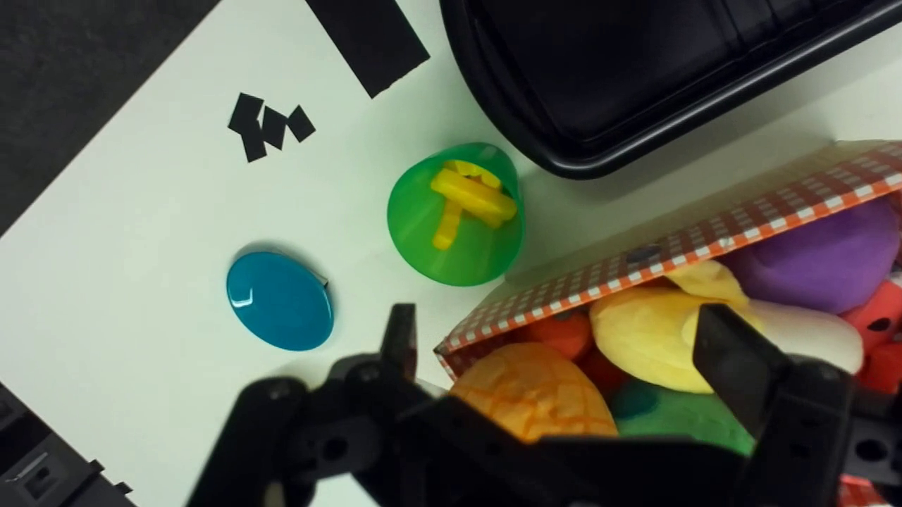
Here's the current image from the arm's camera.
(1) in camera coordinates (x right, y down, z forward), what is the position of the green cup? use m.
Solution: (0.015, 0.003, 0.322)
(2) What are the coordinates, in m, of the blue lid in a camera-centered frame with axes x right, y down, z forward?
Solution: (-0.148, 0.041, 0.442)
